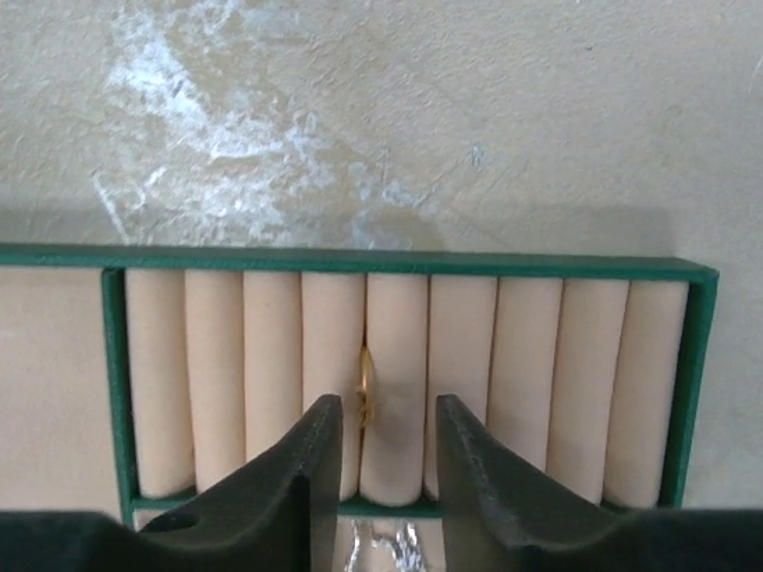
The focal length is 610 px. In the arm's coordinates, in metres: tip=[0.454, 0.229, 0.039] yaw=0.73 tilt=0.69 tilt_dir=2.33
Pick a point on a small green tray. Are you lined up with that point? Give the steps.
Small green tray: at (114, 258)
Spot straight below the gripper: (388, 396)
Error right in the picture ≈ -0.066 m
Error up in the picture ≈ 0.036 m
Picture right, in the arm's axes = (cos(yaw), sin(yaw)) = (cos(0.73), sin(0.73)) = (0.745, 0.667)
Picture up, in the arm's axes = (-sin(yaw), cos(yaw)) = (-0.667, 0.745)
Move = error right × picture right + error up × picture up = -0.066 × (0.745, 0.667) + 0.036 × (-0.667, 0.745) = (-0.073, -0.017) m
Goal = tip + move = (0.454, 0.229) + (-0.073, -0.017) = (0.381, 0.212) m
Length of the move = √((-0.073)² + (-0.017)²) = 0.075 m
Lined up (within 0.02 m)? 0.075 ≥ 0.02, so no
